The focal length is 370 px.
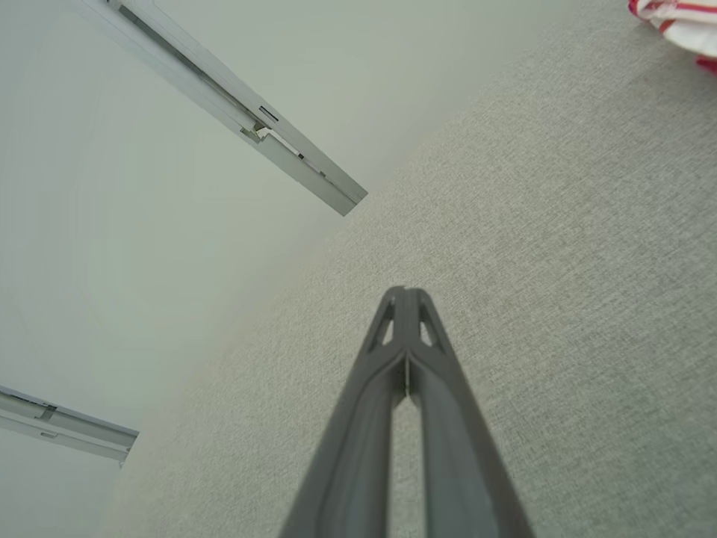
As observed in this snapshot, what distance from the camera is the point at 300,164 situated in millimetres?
707

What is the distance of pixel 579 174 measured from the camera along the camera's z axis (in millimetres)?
192

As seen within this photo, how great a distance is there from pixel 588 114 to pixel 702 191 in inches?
3.80

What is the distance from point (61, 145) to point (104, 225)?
15.7 centimetres

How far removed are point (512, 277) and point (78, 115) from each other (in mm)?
754

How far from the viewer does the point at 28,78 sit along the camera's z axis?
60.4cm

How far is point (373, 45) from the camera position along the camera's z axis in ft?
1.940

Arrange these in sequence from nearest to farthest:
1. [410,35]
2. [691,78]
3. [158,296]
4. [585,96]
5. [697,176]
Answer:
1. [697,176]
2. [691,78]
3. [585,96]
4. [410,35]
5. [158,296]

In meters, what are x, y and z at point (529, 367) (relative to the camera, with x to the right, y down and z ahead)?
(0.076, 0.044, 0.157)

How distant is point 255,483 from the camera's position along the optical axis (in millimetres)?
268

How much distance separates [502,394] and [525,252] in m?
0.076

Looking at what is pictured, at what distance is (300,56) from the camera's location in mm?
600

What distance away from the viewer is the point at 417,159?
0.372m

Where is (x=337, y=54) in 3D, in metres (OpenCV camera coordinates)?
(-0.032, -0.347, 0.599)

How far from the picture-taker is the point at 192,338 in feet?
3.083

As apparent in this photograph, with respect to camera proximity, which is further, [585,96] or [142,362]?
[142,362]

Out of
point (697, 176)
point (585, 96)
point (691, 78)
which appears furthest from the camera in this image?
point (585, 96)

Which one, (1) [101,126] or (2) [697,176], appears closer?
(2) [697,176]

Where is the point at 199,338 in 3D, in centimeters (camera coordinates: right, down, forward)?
(-38.4, 17.2, 93.9)

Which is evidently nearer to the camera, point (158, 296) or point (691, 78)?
point (691, 78)

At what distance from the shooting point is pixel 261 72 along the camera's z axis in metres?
0.612

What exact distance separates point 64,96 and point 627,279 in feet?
2.656

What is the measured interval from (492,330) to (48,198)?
0.850 m
